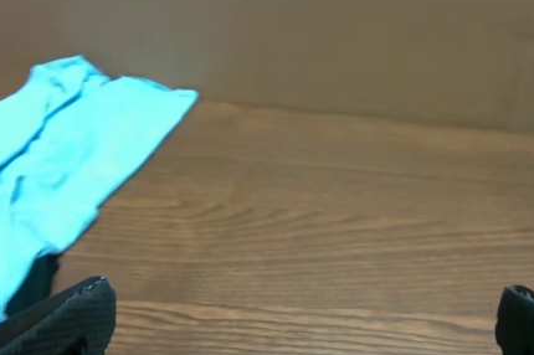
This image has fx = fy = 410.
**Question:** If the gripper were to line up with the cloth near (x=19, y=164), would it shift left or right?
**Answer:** left

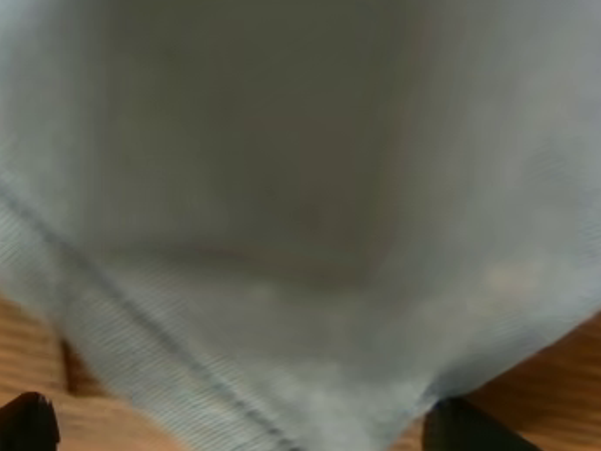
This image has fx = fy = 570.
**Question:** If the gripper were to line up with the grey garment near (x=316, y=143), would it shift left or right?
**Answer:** right

